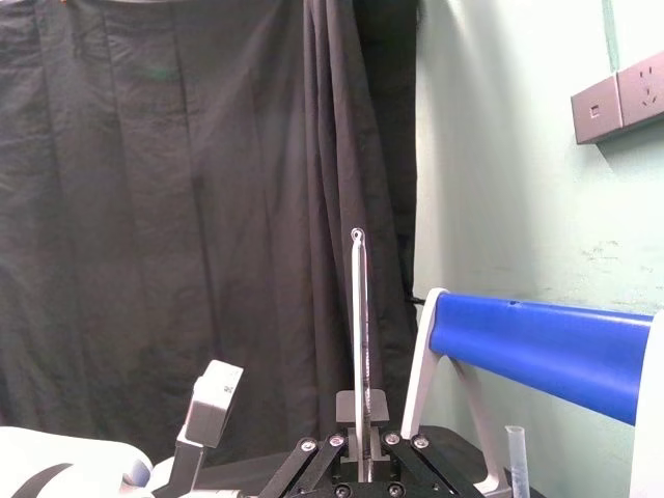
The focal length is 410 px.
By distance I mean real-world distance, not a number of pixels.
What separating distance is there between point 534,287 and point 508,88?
1.445 ft

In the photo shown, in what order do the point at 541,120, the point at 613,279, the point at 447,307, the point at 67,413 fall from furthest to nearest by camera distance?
1. the point at 67,413
2. the point at 541,120
3. the point at 613,279
4. the point at 447,307

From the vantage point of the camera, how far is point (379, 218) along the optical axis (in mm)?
919

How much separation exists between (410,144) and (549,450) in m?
0.85

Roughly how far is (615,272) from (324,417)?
0.72 metres

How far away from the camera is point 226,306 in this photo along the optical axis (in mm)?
1156

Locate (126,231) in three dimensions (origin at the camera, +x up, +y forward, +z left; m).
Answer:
(0.067, 1.150, 0.594)

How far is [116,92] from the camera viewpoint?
1156 mm

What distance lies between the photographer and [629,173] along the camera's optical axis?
64.9cm

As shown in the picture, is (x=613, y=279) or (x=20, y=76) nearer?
(x=613, y=279)

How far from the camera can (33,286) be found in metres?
1.14

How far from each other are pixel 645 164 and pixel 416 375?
491 mm

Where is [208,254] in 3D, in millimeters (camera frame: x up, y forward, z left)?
(3, 1157, 363)

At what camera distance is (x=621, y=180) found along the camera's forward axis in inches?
26.06

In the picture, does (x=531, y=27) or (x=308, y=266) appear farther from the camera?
(x=308, y=266)

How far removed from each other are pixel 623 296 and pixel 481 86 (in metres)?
0.58

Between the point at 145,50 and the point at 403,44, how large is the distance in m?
0.75

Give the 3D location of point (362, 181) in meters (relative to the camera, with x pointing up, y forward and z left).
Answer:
(0.165, 0.907, -0.059)

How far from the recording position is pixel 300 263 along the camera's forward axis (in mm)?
1143

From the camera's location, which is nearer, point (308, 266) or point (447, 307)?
point (447, 307)

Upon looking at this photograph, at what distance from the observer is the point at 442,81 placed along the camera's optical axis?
1137 millimetres

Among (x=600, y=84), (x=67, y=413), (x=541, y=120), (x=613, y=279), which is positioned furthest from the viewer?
(x=67, y=413)

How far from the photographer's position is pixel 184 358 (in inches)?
45.27
